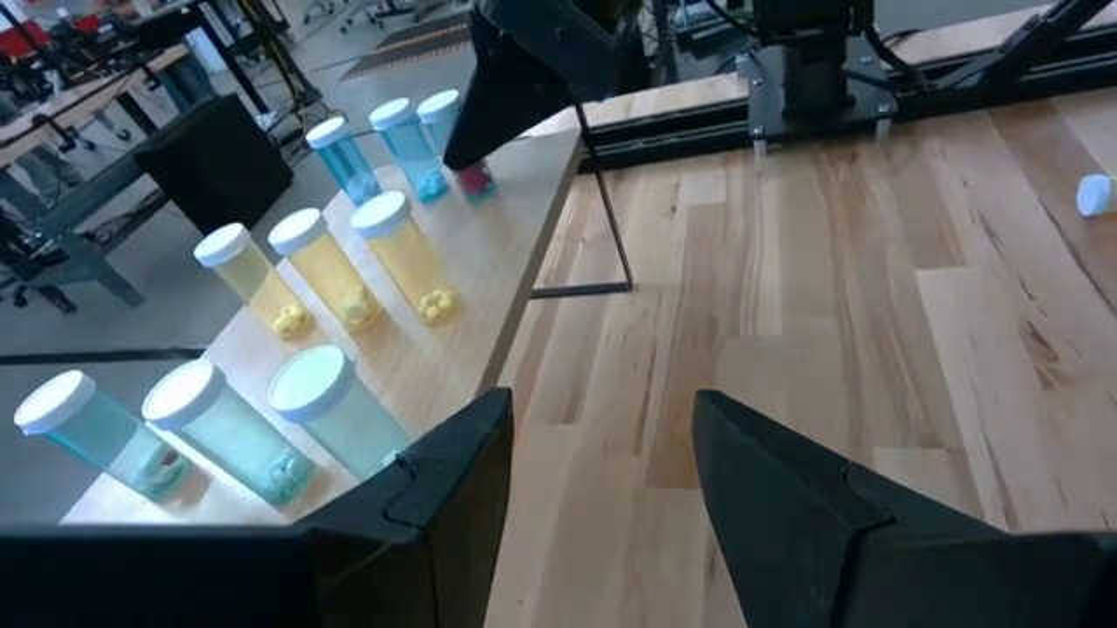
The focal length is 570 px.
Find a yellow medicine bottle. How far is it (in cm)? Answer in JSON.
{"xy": [301, 238], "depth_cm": 25.4}
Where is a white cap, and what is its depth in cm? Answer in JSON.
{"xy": [316, 377], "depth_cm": 17.1}
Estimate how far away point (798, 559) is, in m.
0.070
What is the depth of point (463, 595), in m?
0.070
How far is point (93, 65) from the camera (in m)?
3.156
